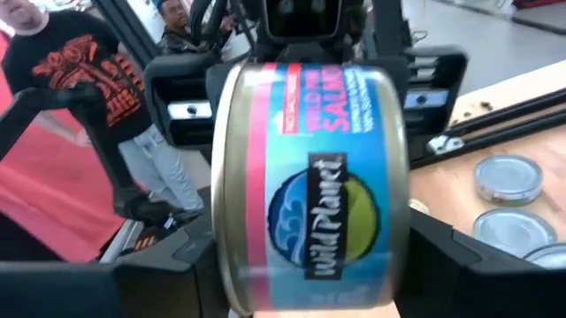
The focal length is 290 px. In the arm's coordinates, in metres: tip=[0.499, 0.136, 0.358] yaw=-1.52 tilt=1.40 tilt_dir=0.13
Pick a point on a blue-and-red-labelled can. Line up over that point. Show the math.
Blue-and-red-labelled can: at (311, 212)
Going straight down, the gripper lands at: (309, 208)
Error right in the picture ≈ 0.009 m
Error up in the picture ≈ -0.032 m
Picture right, in the arm's axes = (cos(yaw), sin(yaw)) = (cos(-1.52), sin(-1.52)) = (0.051, -0.999)
Picture up, in the arm's axes = (-sin(yaw), cos(yaw)) = (0.999, 0.051)
Move = error right × picture right + error up × picture up = 0.009 × (0.051, -0.999) + (-0.032) × (0.999, 0.051) = (-0.032, -0.011) m
New position = tip + move = (0.499, 0.136) + (-0.032, -0.011) = (0.467, 0.125) m
Length of the move = √((-0.032)² + (-0.011)²) = 0.034 m
Lined up before moving (within 0.02 m)? 0.034 ≥ 0.02, so no
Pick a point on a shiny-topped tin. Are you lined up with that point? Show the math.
Shiny-topped tin: at (509, 229)
Going straight down, the gripper lands at: (309, 208)
Error right in the picture ≈ 0.175 m
Error up in the picture ≈ 0.189 m (as if seen from straight overhead; perspective puts the point's pixel below the landing spot)
Picture right, in the arm's axes = (cos(yaw), sin(yaw)) = (cos(-1.52), sin(-1.52)) = (0.051, -0.999)
Picture up, in the arm's axes = (-sin(yaw), cos(yaw)) = (0.999, 0.051)
Move = error right × picture right + error up × picture up = 0.175 × (0.051, -0.999) + 0.189 × (0.999, 0.051) = (0.198, -0.165) m
New position = tip + move = (0.499, 0.136) + (0.198, -0.165) = (0.697, -0.029) m
Length of the move = √(0.198² + (-0.165)²) = 0.258 m
Lined up (within 0.02 m)? 0.258 ≥ 0.02, so no
